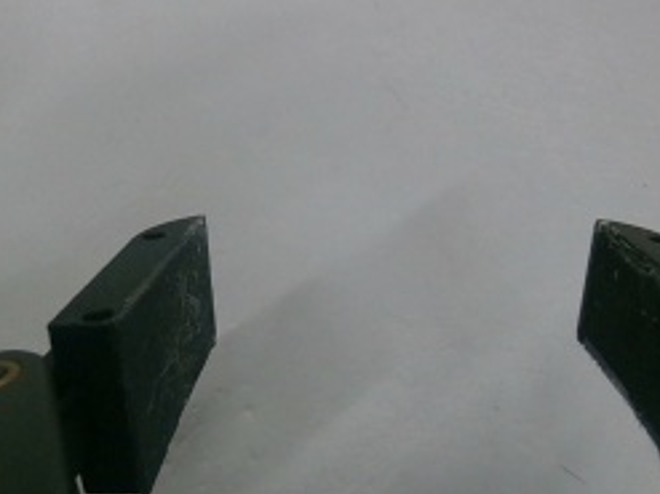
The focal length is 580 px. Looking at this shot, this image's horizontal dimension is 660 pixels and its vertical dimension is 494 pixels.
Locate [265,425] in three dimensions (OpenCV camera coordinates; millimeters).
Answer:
(-13, 38, 122)

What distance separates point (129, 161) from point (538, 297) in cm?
10.7

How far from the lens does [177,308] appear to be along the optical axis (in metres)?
0.091

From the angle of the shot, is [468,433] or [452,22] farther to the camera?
[452,22]

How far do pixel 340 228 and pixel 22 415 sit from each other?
9.0cm

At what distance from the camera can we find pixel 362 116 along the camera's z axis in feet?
0.522

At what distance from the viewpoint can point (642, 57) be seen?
0.182 meters

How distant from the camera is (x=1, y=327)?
0.412 feet

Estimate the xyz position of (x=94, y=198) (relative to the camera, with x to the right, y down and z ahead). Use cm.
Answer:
(-5.5, -1.1, 14.0)

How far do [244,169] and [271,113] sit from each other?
0.061ft

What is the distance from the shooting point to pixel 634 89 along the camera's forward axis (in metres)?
0.176

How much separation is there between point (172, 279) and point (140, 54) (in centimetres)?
9.2

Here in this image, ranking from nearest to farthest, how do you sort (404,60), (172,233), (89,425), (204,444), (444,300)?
(89,425) → (172,233) → (204,444) → (444,300) → (404,60)

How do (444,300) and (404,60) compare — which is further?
(404,60)

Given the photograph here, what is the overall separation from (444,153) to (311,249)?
0.047m

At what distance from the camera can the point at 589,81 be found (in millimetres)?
175

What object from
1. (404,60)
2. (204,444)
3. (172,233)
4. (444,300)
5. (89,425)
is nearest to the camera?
(89,425)

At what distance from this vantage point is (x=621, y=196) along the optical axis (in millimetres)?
160

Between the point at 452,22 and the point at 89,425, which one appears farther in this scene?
the point at 452,22

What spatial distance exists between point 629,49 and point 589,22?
0.050 feet

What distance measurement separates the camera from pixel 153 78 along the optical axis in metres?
0.155

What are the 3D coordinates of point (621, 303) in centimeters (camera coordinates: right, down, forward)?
(4.8, 0.9, 9.2)

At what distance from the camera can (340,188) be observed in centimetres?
14.9
